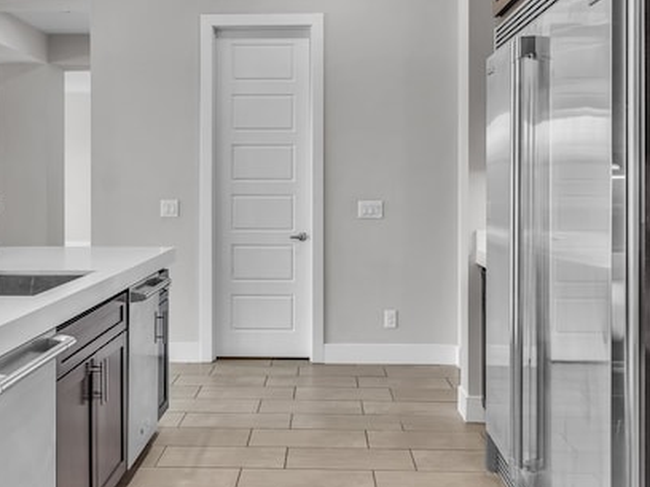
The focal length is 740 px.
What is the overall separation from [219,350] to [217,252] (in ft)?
2.29

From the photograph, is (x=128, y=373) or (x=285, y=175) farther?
(x=285, y=175)

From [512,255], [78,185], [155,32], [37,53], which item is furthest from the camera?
[78,185]

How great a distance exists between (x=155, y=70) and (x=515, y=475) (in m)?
3.59

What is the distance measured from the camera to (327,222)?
503 cm

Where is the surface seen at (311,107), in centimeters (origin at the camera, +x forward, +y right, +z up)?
(498, -9, 93)

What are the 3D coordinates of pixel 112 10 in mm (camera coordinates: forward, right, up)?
(4914, -1459, 1601)

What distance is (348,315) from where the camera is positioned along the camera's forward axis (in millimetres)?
5076

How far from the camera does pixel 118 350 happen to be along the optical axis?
8.94 feet

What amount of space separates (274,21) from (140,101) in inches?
41.9

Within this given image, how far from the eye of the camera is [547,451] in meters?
2.24

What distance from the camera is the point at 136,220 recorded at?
5.03m

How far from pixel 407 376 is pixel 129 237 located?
82.5 inches

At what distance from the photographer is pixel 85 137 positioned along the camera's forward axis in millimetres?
12505

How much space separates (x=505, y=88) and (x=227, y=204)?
289 centimetres

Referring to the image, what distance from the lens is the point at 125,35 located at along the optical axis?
4.93 metres

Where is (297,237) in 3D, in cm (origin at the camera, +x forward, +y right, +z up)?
(512, -20, 4)

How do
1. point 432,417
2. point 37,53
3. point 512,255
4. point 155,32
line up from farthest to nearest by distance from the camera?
point 37,53 > point 155,32 > point 432,417 > point 512,255

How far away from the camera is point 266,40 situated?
504 cm

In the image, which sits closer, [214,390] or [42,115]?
[214,390]

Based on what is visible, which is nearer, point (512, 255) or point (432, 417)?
point (512, 255)

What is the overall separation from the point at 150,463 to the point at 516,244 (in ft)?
6.06

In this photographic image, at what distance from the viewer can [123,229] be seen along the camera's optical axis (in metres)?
5.04
